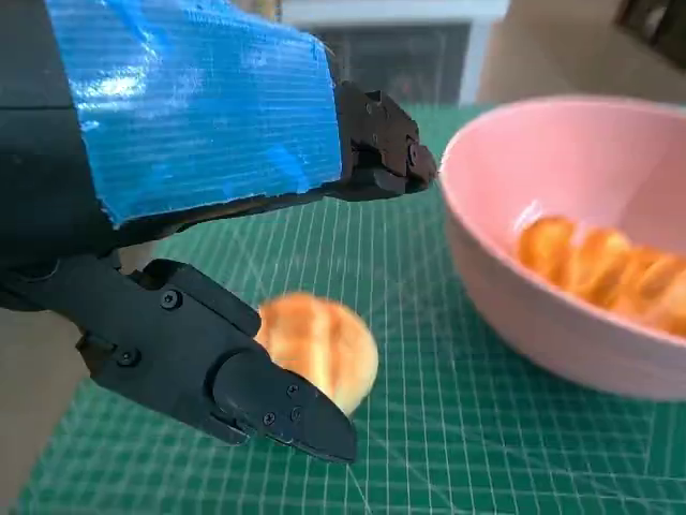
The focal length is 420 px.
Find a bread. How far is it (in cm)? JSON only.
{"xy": [313, 337], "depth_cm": 20.2}
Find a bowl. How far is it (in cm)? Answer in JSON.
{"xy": [592, 160], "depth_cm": 27.4}
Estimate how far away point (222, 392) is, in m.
0.086
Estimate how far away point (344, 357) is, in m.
0.204
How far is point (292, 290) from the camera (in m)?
0.284
